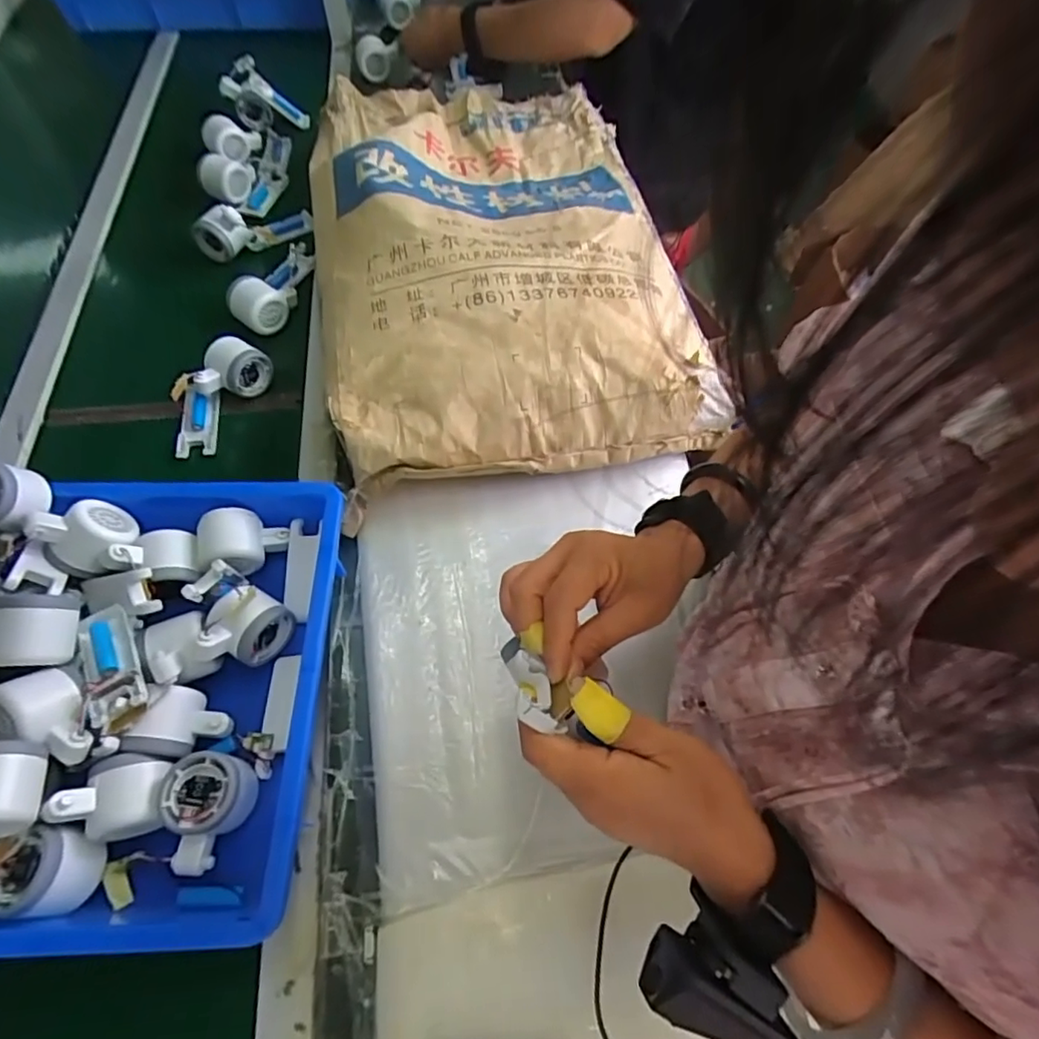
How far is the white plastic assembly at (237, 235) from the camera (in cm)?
83.0
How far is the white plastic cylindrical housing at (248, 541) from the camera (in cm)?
55.6
